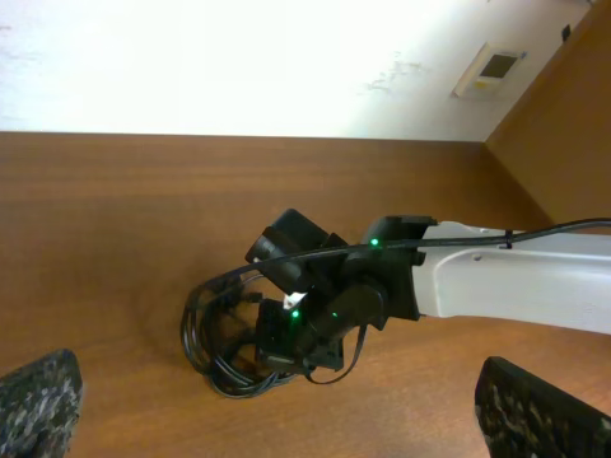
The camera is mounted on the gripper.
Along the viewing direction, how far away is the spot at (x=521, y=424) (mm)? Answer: 83 millimeters.
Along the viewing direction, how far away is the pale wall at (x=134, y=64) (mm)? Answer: 627 millimeters.
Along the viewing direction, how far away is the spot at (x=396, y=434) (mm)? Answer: 537 millimeters.
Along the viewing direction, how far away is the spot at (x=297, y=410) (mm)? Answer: 512 millimeters.
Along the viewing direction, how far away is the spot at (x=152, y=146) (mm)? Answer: 716 millimeters.
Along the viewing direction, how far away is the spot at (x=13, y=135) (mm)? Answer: 627 millimeters.
